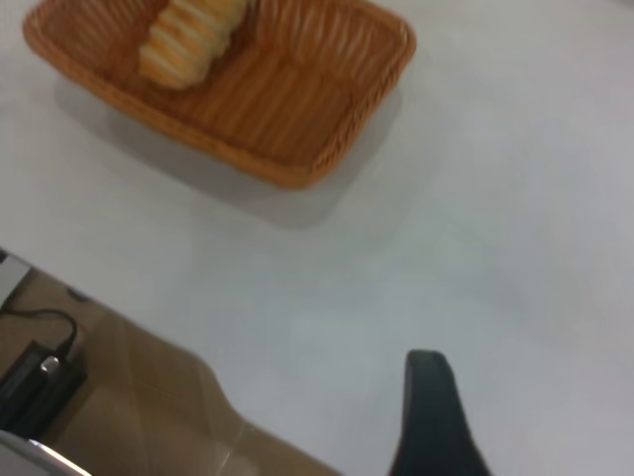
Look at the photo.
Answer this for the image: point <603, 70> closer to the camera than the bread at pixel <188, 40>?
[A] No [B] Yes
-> [A] No
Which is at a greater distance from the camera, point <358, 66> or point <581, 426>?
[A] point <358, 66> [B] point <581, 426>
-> [A] point <358, 66>
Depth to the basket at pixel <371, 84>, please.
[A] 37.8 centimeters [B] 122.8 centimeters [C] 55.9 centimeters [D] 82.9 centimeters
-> [C] 55.9 centimeters
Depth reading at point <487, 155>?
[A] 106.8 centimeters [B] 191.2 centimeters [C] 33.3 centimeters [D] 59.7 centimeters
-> [D] 59.7 centimeters
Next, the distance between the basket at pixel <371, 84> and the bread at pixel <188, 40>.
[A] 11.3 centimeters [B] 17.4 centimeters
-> [B] 17.4 centimeters
